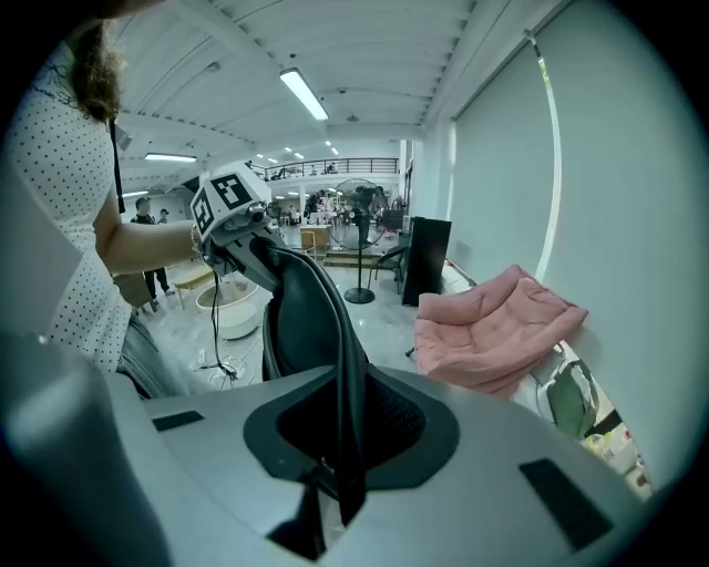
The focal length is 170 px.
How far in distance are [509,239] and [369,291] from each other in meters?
1.75

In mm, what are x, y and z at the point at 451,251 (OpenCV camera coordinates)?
(1360, -443, 2199)

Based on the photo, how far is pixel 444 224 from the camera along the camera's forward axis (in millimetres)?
1585

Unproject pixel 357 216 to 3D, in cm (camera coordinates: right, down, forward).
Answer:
(1.2, -75.8, 184.3)

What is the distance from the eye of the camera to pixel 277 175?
5217 mm

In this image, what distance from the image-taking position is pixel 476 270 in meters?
1.54

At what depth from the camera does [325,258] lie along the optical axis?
3.33m

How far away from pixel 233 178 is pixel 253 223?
0.08 m

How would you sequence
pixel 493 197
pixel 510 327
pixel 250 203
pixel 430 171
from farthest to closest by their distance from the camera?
pixel 430 171 → pixel 493 197 → pixel 510 327 → pixel 250 203

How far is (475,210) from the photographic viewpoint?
1526 millimetres

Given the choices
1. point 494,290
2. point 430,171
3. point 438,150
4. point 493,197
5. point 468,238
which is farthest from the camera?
point 430,171

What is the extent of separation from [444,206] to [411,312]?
5.546 feet

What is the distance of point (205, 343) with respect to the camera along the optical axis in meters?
1.31

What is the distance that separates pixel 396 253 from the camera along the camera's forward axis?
210.8cm

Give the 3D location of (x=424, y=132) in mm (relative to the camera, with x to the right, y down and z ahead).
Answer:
(1316, -2895, 2451)

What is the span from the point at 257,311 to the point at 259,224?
164.7 centimetres

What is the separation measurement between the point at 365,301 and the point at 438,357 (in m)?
1.41

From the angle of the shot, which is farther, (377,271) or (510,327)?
(377,271)

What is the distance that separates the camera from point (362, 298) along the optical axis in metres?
2.23

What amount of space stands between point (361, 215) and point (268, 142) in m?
3.45

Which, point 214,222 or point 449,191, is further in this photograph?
point 449,191

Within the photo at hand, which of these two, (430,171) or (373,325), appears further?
(430,171)

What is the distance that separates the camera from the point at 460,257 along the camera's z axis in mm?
1935
